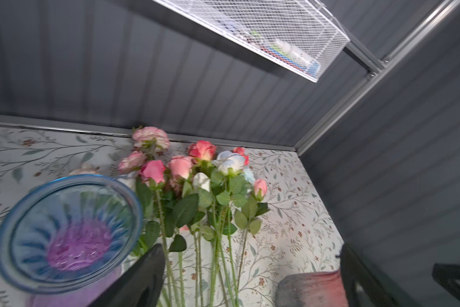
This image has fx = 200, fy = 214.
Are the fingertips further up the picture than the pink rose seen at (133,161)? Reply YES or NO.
NO

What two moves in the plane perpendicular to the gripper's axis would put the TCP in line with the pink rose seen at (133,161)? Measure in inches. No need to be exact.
Left: 10 inches / down: 5 inches

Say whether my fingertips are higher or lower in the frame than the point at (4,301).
Higher

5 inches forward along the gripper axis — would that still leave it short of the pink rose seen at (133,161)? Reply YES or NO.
YES

